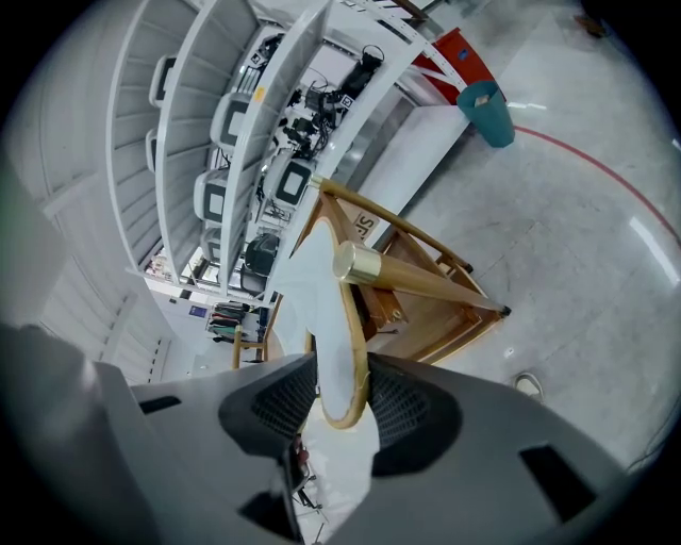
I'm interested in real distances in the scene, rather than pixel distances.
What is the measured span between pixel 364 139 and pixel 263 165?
0.80 m

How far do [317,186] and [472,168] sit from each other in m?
0.91

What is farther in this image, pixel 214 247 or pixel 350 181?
pixel 350 181

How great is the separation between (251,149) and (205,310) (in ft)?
14.85

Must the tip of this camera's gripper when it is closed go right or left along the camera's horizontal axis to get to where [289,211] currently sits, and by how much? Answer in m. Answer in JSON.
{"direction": "left", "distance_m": 0.307}

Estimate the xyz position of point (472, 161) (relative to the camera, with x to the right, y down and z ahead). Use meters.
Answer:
(0.708, -0.618, 0.595)

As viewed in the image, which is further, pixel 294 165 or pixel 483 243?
pixel 294 165

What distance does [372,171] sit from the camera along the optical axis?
1.13 metres

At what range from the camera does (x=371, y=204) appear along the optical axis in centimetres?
29.0

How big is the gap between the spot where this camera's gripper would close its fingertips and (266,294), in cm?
135.9

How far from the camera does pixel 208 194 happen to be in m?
0.69

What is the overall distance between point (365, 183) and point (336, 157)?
25.87 inches

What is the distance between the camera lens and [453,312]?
24.1cm

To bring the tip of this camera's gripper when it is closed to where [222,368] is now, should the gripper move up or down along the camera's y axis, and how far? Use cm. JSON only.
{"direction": "down", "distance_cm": 191.0}

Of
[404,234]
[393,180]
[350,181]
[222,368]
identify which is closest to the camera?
[404,234]

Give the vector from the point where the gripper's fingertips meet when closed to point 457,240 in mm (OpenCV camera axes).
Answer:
(570, -235, 555)

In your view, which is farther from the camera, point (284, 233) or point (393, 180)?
point (284, 233)

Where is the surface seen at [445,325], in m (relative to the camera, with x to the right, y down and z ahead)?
(0.188, 0.084, 0.251)

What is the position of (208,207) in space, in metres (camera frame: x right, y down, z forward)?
(-0.756, -0.411, 0.737)

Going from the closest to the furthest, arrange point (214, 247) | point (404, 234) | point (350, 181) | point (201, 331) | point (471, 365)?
point (404, 234)
point (471, 365)
point (214, 247)
point (350, 181)
point (201, 331)

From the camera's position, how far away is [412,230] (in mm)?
365

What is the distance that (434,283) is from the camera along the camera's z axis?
0.13 meters

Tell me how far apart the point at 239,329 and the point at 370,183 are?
4.188 ft

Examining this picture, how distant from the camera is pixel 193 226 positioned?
1.07 meters

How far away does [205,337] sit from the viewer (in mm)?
3143

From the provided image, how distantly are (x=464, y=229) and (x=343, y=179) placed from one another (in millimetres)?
1013

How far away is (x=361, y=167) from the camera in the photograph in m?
1.16
